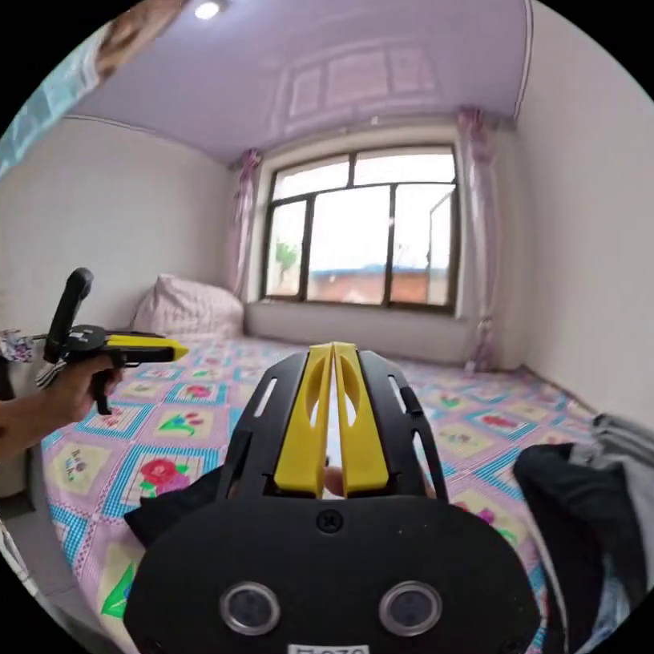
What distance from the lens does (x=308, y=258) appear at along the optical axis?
92.12 inches

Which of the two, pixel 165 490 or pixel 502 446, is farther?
pixel 502 446

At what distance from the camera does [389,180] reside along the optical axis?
186.3 centimetres

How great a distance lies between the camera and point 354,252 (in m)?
2.15

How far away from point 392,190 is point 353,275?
907 millimetres

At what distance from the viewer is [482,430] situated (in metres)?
0.77

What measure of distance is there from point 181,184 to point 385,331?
101.15 inches

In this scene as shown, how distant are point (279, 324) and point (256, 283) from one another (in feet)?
1.92

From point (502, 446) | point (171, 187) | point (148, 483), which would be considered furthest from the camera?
point (171, 187)

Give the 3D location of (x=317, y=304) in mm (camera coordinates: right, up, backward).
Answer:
(-91, 227, -2222)

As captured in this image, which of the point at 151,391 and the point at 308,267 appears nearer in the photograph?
the point at 151,391

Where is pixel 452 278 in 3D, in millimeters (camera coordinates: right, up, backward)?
(1072, 440, -1755)

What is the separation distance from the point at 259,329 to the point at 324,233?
1.22m

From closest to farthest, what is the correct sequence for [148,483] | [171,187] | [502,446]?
[148,483] < [502,446] < [171,187]

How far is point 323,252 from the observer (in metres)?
2.28

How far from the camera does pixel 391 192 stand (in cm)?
188.2

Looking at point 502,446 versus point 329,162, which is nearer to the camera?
point 502,446

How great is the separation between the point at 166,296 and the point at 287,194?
1.69 meters

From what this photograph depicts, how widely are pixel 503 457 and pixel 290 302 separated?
2112 mm

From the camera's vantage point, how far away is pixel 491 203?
1.27 m

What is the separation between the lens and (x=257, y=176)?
2.22 m

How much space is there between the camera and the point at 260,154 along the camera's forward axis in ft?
7.14

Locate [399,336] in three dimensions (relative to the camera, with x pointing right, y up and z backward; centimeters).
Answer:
(65.8, -7.4, -198.1)
